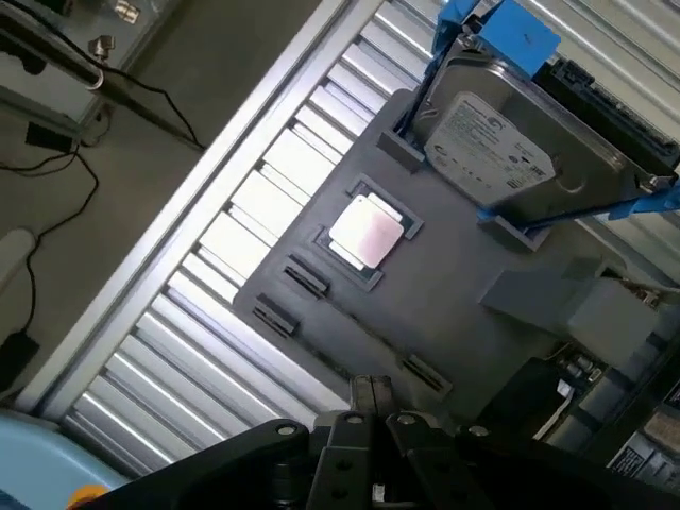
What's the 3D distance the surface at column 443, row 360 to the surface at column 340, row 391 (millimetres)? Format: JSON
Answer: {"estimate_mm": 79}
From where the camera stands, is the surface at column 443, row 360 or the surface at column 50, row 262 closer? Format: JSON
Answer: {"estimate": "surface at column 443, row 360"}
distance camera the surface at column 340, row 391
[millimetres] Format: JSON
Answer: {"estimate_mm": 309}
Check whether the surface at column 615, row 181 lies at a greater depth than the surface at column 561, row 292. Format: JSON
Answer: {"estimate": false}
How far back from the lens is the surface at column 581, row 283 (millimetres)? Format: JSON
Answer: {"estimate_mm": 188}
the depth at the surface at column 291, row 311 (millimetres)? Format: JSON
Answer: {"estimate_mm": 309}
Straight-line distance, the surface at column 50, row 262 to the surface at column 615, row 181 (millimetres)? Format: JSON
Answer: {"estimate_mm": 1379}
